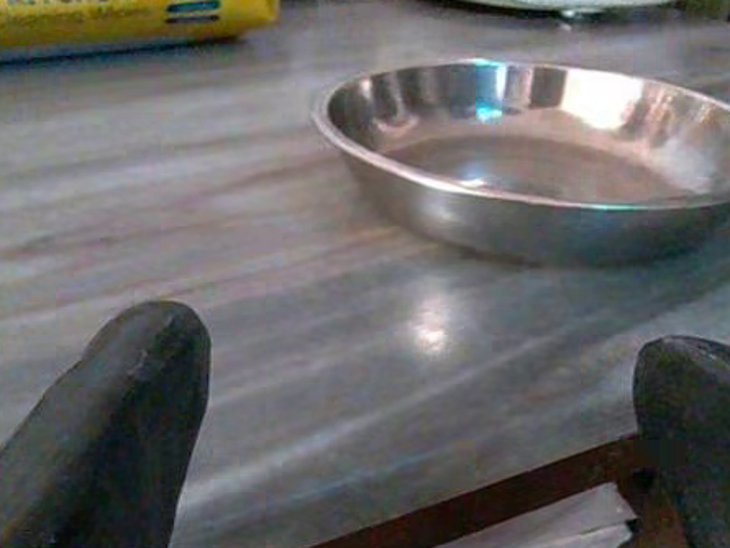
Q1. Estimate the distance between the camera and the spot at column 609, row 284. (in centimetres) Reply in plain English.
A1. Looks like 20.4 cm.

Q2. Estimate the distance between the camera and the spot at column 302, row 345. (in centimetres) Reply in plain English.
A2. Looks like 17.6 cm.

Q3. Estimate the distance between the camera and the spot at column 348, row 150. (in centimetres) Reply in plain English.
A3. Looks like 21.5 cm.

Q4. Estimate the distance between the camera and the spot at column 625, row 50. (in centimetres) Reply in plain English.
A4. Looks like 50.2 cm.

